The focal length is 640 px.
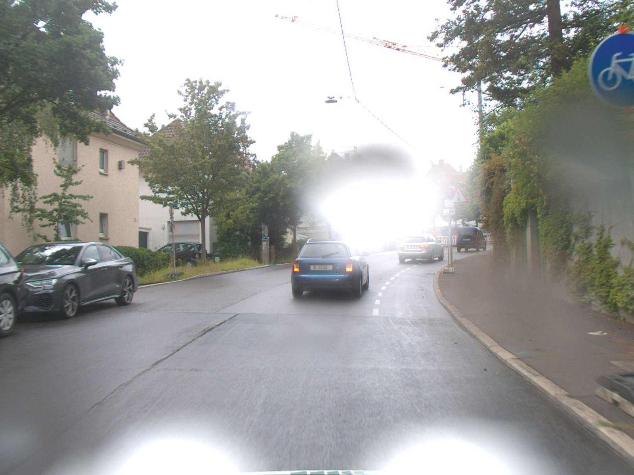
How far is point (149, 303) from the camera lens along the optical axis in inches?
584

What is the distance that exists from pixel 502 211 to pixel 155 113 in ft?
50.9

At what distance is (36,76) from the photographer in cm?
1158

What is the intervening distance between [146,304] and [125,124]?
20668mm

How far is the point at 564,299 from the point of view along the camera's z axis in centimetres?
1338

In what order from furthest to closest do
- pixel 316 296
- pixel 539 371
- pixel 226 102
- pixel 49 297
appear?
pixel 226 102 → pixel 316 296 → pixel 49 297 → pixel 539 371

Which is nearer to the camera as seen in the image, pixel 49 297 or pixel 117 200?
pixel 49 297

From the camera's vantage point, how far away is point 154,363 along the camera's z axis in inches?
298

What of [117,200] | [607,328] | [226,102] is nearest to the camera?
[607,328]

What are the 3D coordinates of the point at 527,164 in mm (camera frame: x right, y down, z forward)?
(4324, -1436, 13210)

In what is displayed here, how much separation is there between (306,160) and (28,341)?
31.1 metres

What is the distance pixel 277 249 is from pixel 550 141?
115 ft

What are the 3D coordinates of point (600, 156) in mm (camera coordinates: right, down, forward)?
(4848, -1317, 11006)

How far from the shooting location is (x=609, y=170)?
34.4ft

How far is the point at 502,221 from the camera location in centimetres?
2210

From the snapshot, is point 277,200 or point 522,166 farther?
point 277,200

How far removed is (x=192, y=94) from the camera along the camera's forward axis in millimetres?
28449

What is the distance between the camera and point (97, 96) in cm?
1449

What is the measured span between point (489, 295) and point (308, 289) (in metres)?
4.25

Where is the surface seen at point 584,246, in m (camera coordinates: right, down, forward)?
(5.01, 0.15, 12.05)

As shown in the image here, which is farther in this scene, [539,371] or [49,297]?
[49,297]

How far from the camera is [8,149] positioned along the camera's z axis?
666 inches

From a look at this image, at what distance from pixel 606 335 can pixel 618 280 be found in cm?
205
